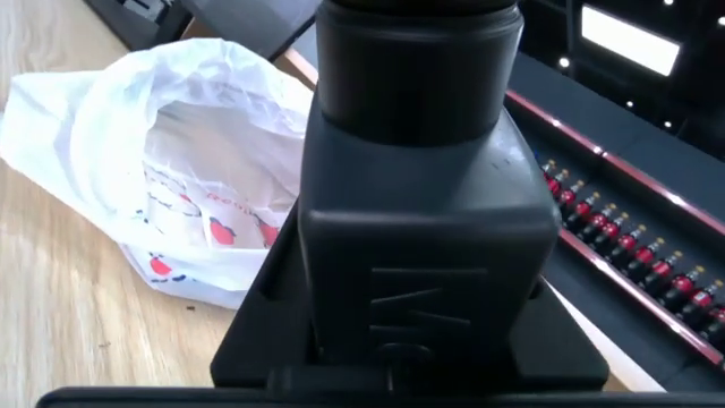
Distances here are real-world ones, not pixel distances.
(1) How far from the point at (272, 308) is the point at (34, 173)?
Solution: About 241 mm, straight-line.
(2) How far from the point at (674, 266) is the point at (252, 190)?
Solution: ~1787 mm
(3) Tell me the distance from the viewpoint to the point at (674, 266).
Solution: The camera is 1514 mm from the point at (674, 266).
